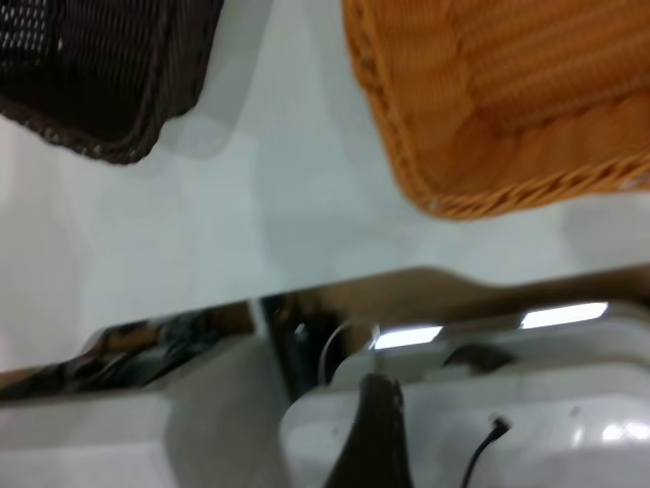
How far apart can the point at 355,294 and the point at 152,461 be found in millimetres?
485

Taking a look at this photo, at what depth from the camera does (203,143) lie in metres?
0.509

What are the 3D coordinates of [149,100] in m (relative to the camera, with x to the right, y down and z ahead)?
(-0.125, -0.110, 0.457)

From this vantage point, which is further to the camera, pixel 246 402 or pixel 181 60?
pixel 246 402

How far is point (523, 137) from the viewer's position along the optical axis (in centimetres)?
39.8

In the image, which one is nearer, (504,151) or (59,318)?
(504,151)

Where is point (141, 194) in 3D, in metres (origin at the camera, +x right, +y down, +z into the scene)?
(-0.157, -0.048, 0.547)

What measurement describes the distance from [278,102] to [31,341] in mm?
386

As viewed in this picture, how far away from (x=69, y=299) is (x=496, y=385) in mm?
488

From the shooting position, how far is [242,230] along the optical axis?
0.509 m

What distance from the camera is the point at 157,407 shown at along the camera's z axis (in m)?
1.019

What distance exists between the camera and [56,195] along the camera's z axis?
591 mm

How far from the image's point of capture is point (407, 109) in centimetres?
36.7

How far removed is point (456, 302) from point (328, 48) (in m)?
0.788

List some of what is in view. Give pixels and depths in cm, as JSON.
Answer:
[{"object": "black basket", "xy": [103, 71], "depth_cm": 55.0}, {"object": "brown basket", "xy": [508, 101], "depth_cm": 40.5}]

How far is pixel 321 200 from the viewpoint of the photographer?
0.471 meters

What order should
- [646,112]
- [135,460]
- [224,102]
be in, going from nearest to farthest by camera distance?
[646,112]
[224,102]
[135,460]

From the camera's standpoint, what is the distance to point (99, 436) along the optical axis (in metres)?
1.077
